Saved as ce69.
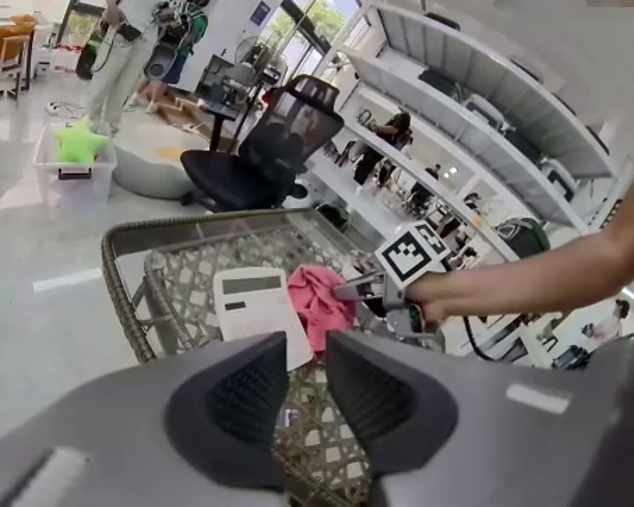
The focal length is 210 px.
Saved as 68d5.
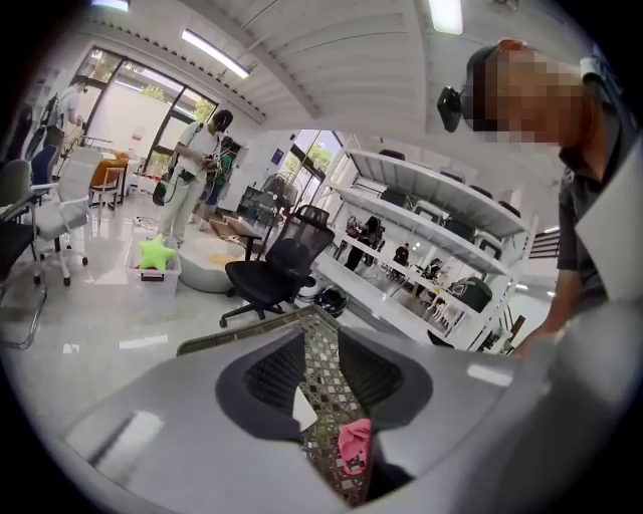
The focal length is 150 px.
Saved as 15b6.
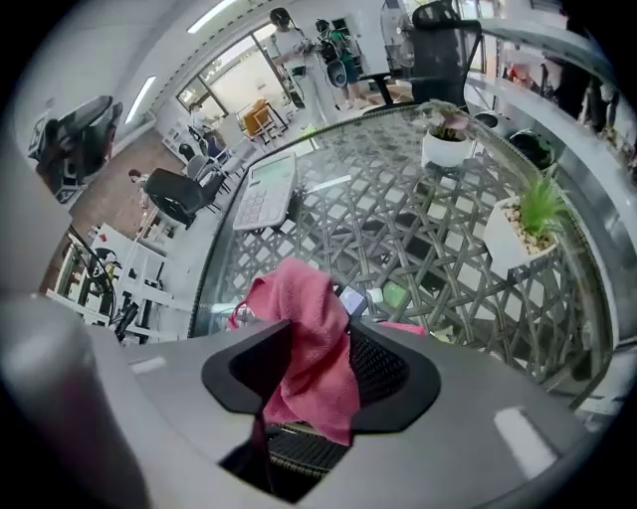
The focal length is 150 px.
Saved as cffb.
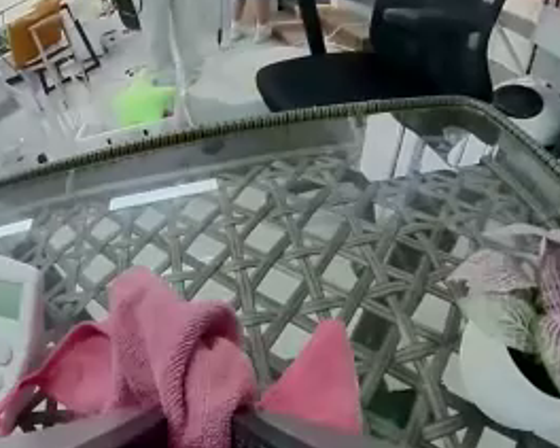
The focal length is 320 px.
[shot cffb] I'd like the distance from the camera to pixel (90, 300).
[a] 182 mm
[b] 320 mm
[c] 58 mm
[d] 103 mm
a
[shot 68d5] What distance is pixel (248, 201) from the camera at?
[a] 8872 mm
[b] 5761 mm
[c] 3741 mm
c
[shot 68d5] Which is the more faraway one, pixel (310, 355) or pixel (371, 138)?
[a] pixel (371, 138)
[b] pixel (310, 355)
a
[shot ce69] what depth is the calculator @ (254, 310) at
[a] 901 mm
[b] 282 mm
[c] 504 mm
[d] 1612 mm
b
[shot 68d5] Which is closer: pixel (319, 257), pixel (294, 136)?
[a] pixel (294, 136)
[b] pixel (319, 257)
b
